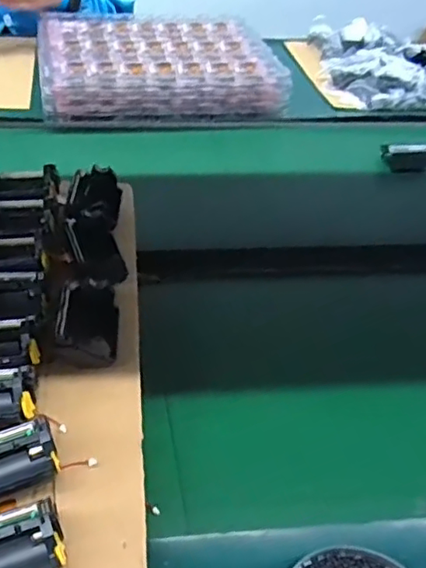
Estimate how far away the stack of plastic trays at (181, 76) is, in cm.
99.8
